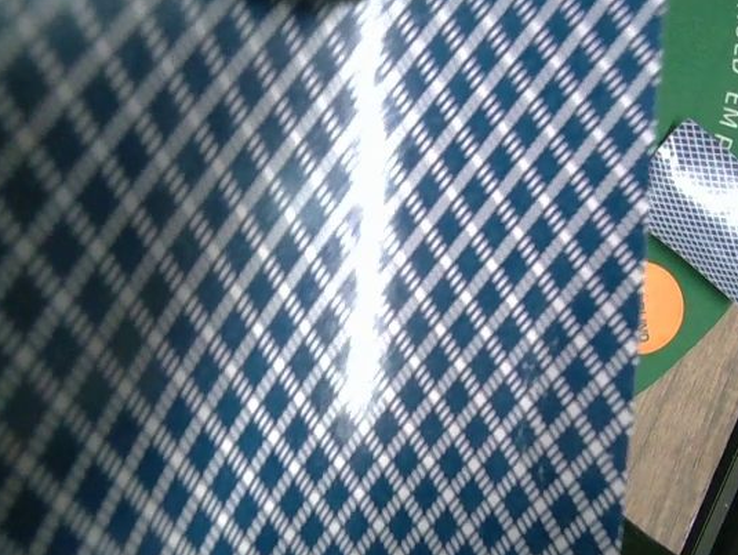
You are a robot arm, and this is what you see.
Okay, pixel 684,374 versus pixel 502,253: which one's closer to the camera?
pixel 502,253

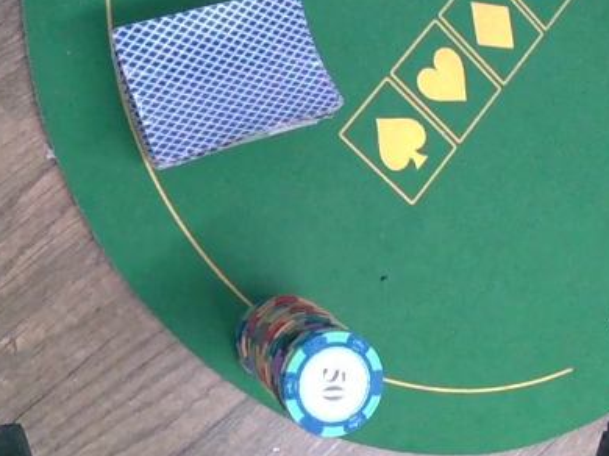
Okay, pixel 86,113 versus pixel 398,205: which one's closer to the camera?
pixel 86,113

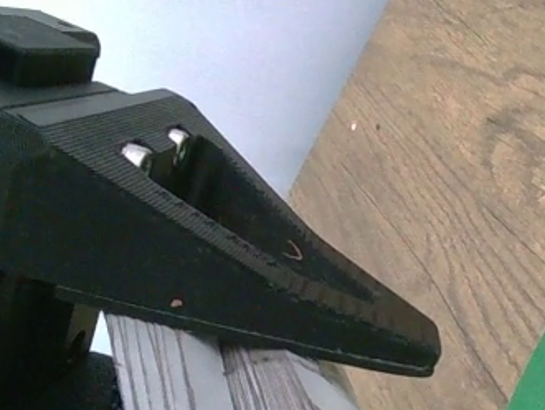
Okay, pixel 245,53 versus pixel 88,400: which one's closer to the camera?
pixel 88,400

